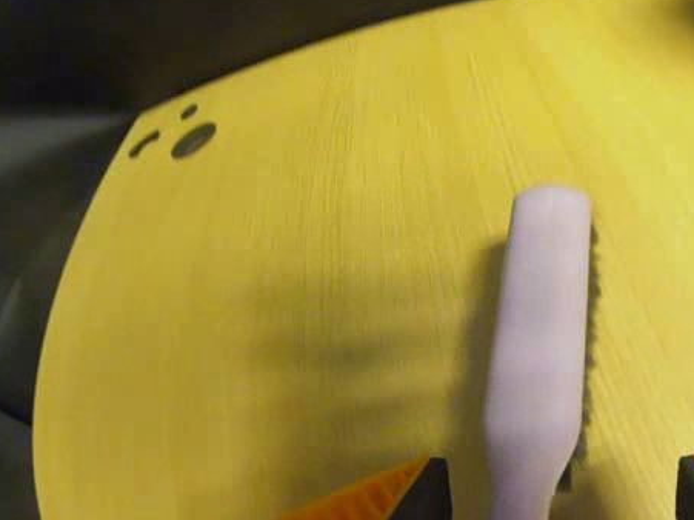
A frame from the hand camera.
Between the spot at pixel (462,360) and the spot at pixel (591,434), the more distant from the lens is the spot at pixel (462,360).
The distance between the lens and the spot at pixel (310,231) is 32cm.
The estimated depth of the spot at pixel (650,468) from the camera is 16cm.
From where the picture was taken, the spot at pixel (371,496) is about 12cm away.
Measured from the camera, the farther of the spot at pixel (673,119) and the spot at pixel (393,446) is the spot at pixel (673,119).
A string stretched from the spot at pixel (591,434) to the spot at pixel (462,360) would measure 7cm.
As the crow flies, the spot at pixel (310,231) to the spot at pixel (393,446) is 16cm.
